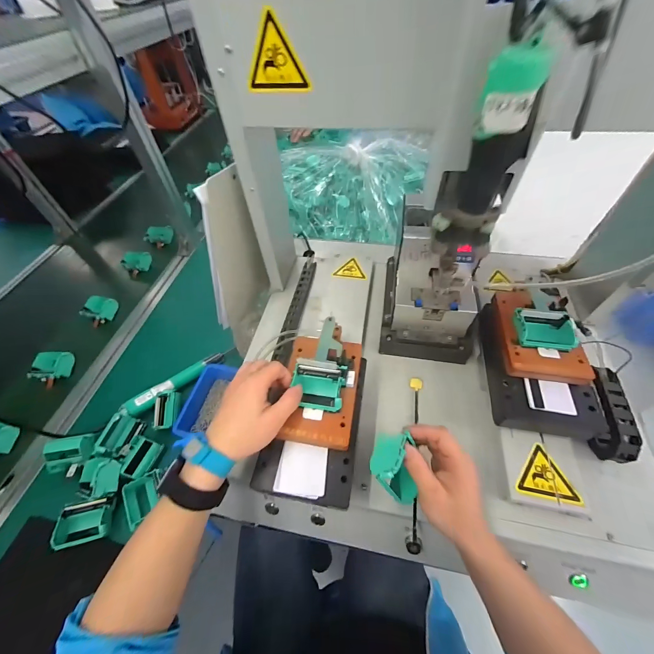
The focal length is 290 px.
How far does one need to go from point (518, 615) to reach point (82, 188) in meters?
1.58

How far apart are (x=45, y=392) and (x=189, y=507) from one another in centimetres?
58.5

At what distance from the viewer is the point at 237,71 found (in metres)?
0.33

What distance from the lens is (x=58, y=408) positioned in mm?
612

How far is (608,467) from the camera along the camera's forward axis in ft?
1.27

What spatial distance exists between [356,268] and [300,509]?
45.8cm

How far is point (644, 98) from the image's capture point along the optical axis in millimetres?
391

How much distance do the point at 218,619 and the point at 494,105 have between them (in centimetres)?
92.4

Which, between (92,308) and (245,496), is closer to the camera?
(245,496)

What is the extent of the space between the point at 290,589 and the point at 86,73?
3.579 feet

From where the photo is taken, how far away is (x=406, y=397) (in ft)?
1.54

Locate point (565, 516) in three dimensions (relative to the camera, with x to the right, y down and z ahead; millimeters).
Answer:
(299, 238, 362)

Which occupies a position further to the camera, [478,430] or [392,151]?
[392,151]

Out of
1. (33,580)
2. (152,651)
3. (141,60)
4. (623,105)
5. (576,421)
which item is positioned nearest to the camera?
(152,651)

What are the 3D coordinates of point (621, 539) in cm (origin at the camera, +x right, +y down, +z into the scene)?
(35.6, 25.7, 34.9)

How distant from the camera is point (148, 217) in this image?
117.8cm

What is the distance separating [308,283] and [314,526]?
430mm

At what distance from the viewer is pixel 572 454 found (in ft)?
1.28

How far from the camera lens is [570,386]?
395mm

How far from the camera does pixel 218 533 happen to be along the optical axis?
633 millimetres

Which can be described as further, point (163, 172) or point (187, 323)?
point (187, 323)

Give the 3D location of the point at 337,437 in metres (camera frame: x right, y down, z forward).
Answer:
(0.013, 0.133, 0.347)

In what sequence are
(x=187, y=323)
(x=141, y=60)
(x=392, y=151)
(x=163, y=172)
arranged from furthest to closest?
(x=141, y=60)
(x=392, y=151)
(x=187, y=323)
(x=163, y=172)
